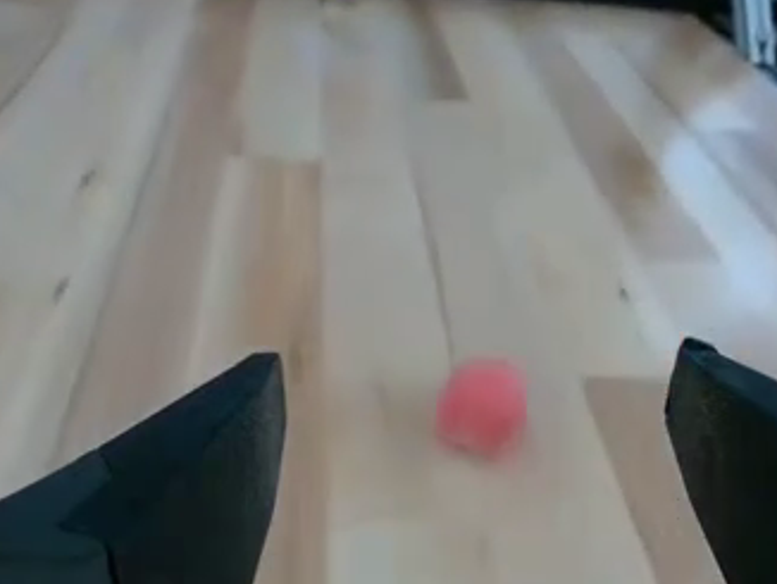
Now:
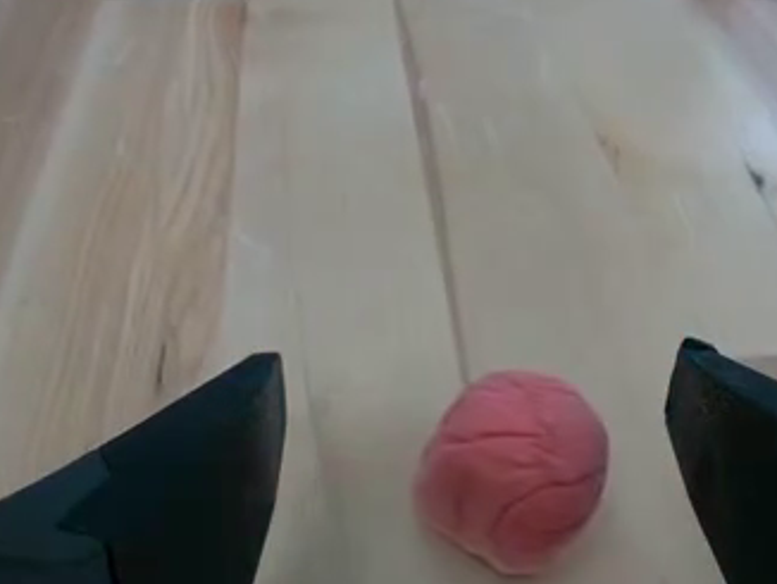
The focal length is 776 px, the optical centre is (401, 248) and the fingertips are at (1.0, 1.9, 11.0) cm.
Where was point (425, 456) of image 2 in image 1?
[438, 401]
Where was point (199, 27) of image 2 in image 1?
[291, 179]
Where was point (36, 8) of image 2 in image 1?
[188, 157]
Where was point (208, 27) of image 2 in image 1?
[297, 180]
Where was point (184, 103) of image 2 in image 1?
[287, 225]
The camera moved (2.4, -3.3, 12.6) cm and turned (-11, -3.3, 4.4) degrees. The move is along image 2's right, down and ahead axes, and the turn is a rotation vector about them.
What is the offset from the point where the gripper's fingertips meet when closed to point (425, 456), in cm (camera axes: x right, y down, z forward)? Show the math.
In image 1: (438, 401)
Lens distortion: small
Corrected for the turn = (438, 401) rotated by (11, 3.3, -4.4) degrees = (488, 246)
Shift in y = 246 − 456 = -210 px
Pixels from centre = 246 − 248 = -2 px
Depth = (focal length × move down − pixels from centre × move ahead) ÷ shift = (776 × (-3.3) − (-2) × 12.6) ÷ (-210) = (-2560.8 − (-25.2)) ÷ (-210) = -2535.6 ÷ (-210) = 12.1 cm
Right of the camera = (x − centre x) × depth ÷ focal length = (425 − 401) × 12.1 ÷ 776 = 0.4 cm
Down from the camera = (y − centre y) × depth ÷ focal length = (456 − 248) × 12.1 ÷ 776 = 3.2 cm
From the fingertips = (right, down, depth) − fingertips = (0.4, 3.2, 12.1) − (1.0, 1.9, 11.0) = (-0.6, 1.3, 1.1) cm
Between the fingers? maybe
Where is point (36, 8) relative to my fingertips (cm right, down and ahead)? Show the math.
In image 1: (188, 157)
Lens distortion: small
Corrected for the turn = (188, 157) rotated by (11, 3.3, -4.4) degrees = (216, 19)
Shift in x = 216 − 36 = 180 px
Pixels from centre = 216 − 401 = -185 px
Depth = (focal length × move right − pixels from centre × move ahead) ÷ shift = (776 × 2.4 − (-185) × 12.6) ÷ 180 = (1862.4 − (-2331)) ÷ 180 = 4193.4 ÷ 180 = 23.3 cm
Right of the camera ≈ -11.1 cm
Down from the camera ≈ -7.3 cm
From the fingertips = (right, down, depth) − fingertips = (-11.1, -7.3, 23.3) − (1.0, 1.9, 11.0) = (-12.1, -9.2, 12.3) cm
Between the fingers? no
